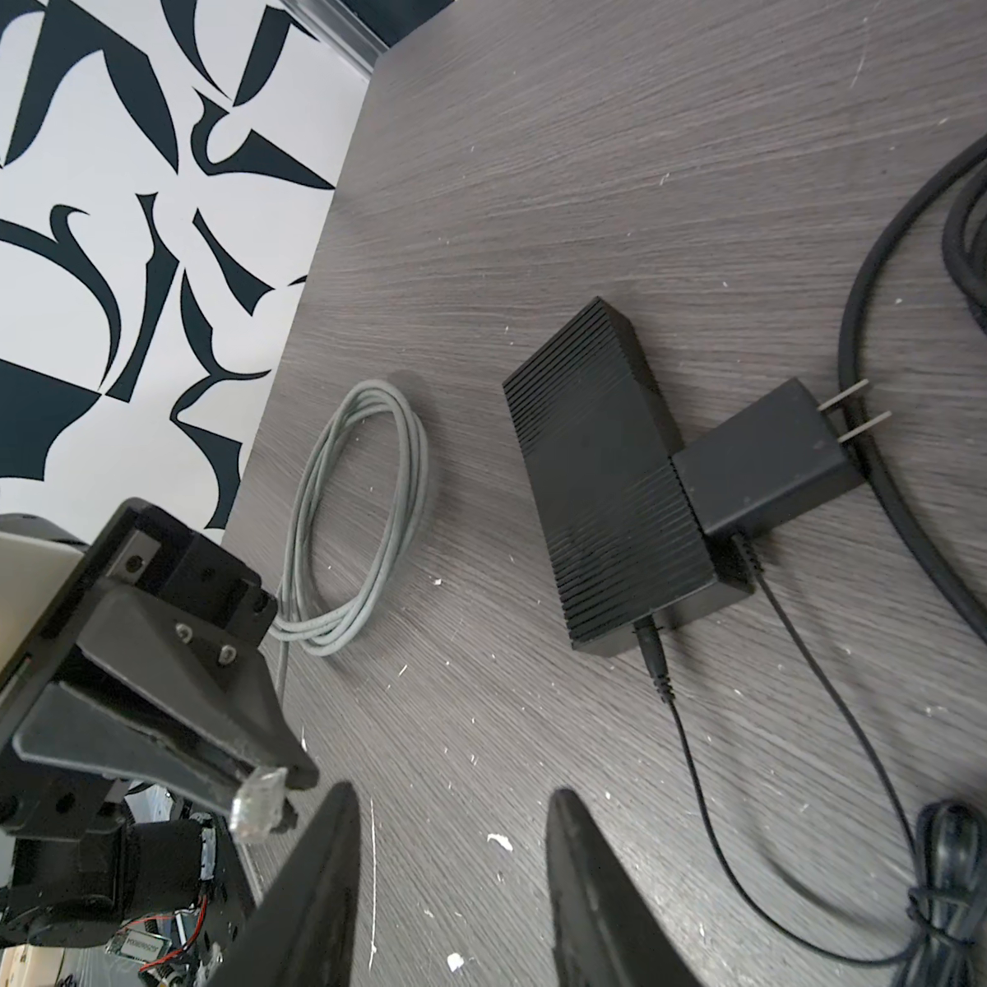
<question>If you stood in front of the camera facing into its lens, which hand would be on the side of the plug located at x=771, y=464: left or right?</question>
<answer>Left</answer>
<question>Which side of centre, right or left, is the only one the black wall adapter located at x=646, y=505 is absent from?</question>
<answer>Left</answer>
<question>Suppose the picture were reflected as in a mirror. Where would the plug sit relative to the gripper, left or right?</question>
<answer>Left</answer>
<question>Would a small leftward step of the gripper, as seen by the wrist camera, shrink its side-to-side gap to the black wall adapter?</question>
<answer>No</answer>
